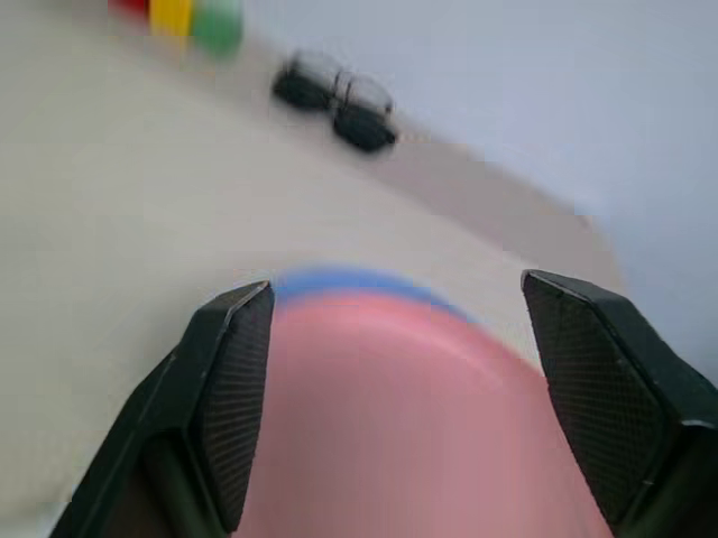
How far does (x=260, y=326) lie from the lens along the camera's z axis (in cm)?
9.1

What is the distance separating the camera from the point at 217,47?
475mm

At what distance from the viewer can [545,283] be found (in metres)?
0.091

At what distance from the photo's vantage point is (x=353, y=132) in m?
0.463

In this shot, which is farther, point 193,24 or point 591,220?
point 591,220

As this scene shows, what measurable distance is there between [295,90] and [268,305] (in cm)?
42.0

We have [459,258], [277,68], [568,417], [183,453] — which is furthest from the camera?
[277,68]

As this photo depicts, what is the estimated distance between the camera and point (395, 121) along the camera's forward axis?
562 millimetres

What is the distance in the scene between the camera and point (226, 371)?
2.71 inches

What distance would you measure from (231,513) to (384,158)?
437 mm

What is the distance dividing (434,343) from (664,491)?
0.694 feet

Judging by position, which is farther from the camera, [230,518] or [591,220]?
[591,220]

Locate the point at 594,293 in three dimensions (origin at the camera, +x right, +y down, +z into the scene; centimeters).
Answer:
(4.2, 0.4, 7.8)

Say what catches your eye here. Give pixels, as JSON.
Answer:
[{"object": "pink plate", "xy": [393, 425]}]

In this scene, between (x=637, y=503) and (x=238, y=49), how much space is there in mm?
559

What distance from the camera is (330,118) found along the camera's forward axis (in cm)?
48.6

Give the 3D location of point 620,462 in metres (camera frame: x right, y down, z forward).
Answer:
(0.040, 0.029, 0.067)

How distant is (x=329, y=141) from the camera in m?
0.448
